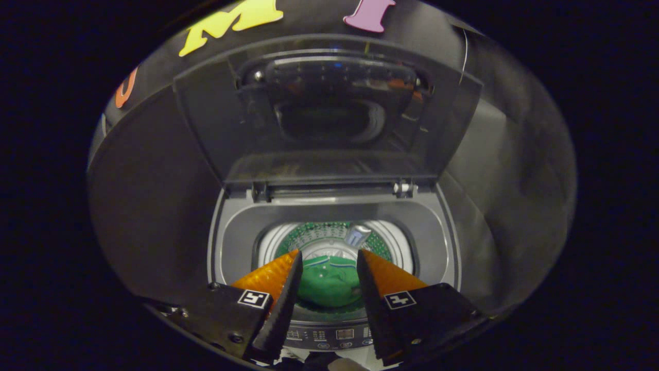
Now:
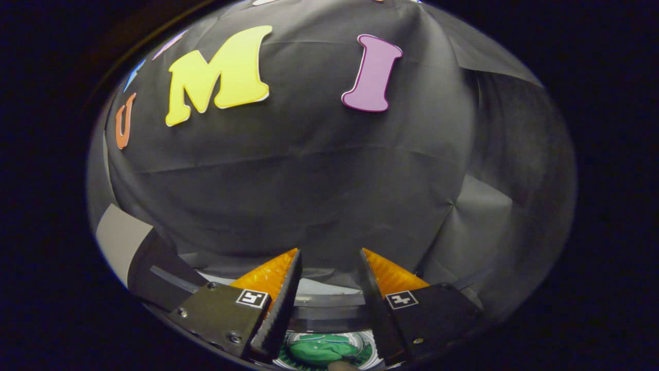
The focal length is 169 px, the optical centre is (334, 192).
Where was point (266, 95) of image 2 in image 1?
[281, 16]
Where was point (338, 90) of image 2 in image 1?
[341, 13]
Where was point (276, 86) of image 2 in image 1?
[289, 12]
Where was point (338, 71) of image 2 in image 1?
[342, 6]
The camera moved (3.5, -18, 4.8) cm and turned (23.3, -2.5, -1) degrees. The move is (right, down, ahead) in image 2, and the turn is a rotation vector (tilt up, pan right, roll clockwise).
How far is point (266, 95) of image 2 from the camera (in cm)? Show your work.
Match in image 1: (281, 16)
Lens distortion: too large to triangulate
Depth by eye ≈ 32.0 cm
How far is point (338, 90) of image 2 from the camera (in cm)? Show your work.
Match in image 1: (341, 13)
Lens distortion: too large to triangulate
Depth by eye ≈ 35.8 cm
